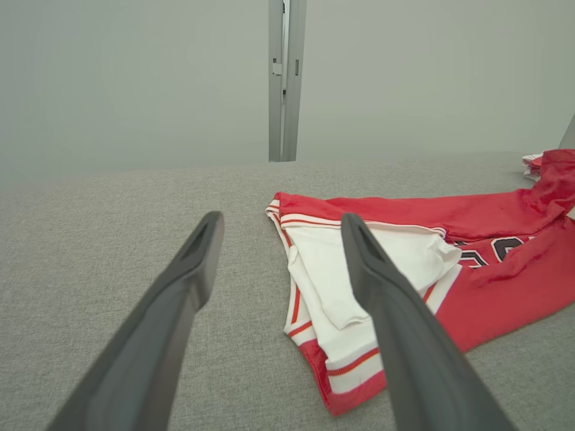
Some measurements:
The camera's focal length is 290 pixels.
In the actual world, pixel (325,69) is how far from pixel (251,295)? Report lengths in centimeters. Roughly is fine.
About 65 cm.

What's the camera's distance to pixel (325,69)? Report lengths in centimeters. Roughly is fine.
About 72 cm.

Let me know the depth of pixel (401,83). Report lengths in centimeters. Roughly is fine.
About 78 cm.

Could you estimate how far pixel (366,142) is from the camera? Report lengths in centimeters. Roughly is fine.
About 85 cm.

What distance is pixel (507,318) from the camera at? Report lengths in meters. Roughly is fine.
About 0.24 m.

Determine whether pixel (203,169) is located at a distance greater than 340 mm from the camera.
Yes.

